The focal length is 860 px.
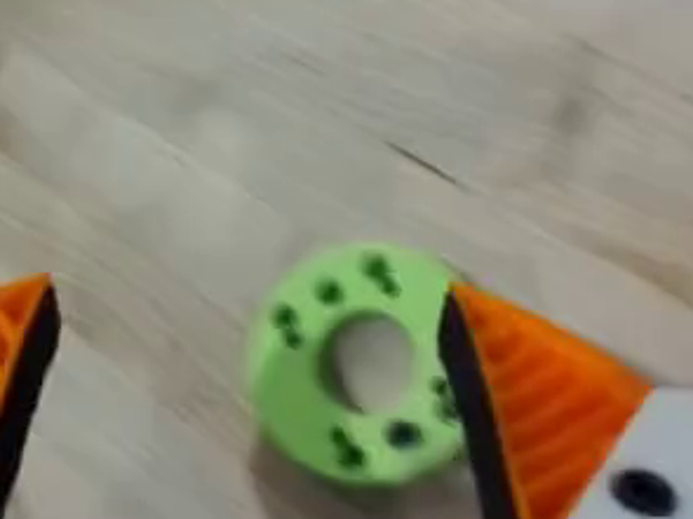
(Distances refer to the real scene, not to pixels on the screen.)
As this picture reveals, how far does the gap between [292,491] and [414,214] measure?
0.377 feet

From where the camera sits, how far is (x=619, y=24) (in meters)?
0.327

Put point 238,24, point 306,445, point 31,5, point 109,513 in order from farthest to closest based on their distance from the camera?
point 31,5, point 238,24, point 109,513, point 306,445

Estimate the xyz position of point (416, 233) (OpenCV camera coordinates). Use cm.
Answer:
(2.5, -1.0, 33.1)

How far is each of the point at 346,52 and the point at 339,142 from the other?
0.038 m

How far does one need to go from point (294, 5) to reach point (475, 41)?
0.255ft

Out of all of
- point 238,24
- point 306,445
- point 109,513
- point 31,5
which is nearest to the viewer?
point 306,445

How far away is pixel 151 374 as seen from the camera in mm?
347

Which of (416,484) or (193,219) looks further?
(193,219)

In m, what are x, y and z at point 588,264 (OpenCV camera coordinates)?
(0.083, 0.002, 0.315)

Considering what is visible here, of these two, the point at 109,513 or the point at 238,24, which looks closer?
the point at 109,513

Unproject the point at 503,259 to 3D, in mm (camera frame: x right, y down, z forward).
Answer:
(55, 0, 322)

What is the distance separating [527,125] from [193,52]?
0.145m

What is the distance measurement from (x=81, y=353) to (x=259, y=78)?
0.140 m

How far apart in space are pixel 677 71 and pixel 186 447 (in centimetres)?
22.7

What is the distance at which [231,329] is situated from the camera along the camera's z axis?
342 mm

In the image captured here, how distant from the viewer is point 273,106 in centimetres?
35.6

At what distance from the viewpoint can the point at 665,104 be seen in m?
0.318

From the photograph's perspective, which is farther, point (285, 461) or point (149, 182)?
point (149, 182)

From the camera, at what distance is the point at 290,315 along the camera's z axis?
12.78 inches

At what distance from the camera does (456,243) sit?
1.072 feet

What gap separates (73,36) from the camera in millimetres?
390

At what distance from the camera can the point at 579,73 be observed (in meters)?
0.327
